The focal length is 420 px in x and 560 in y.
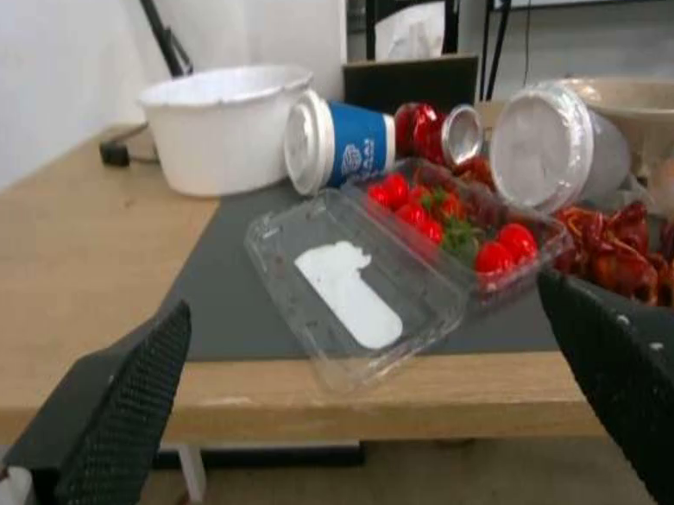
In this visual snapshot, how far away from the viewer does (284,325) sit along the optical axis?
0.945 feet

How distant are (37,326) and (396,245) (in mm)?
274

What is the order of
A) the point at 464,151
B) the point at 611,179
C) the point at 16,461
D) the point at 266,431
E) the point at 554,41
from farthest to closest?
the point at 554,41, the point at 464,151, the point at 611,179, the point at 266,431, the point at 16,461

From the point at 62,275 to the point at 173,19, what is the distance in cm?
51.3

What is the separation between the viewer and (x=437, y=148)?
0.460 m

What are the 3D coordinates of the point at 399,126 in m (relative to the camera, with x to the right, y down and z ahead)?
(0.080, -0.116, 0.524)

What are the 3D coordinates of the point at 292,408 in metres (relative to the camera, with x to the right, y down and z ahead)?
(-0.024, 0.066, 0.232)

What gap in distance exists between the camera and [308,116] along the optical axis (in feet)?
1.423

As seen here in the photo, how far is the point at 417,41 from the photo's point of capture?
0.716 m

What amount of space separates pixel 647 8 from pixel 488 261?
3.179 metres

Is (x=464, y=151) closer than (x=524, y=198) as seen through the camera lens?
No

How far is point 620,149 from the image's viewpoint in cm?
38.8

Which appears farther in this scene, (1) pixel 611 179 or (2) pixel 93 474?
(1) pixel 611 179

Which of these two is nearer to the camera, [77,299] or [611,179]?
[77,299]

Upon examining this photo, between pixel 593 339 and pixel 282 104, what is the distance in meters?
0.412

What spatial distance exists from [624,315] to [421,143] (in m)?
0.407

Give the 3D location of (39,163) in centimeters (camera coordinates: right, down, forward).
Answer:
(-61.6, -13.9, 85.5)

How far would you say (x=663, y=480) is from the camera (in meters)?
0.078

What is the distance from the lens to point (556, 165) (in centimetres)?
32.7

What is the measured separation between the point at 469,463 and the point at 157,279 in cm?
99.4

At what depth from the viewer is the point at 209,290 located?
328mm

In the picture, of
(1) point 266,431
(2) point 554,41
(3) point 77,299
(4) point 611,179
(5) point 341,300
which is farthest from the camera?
(2) point 554,41

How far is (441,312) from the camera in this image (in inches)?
10.61
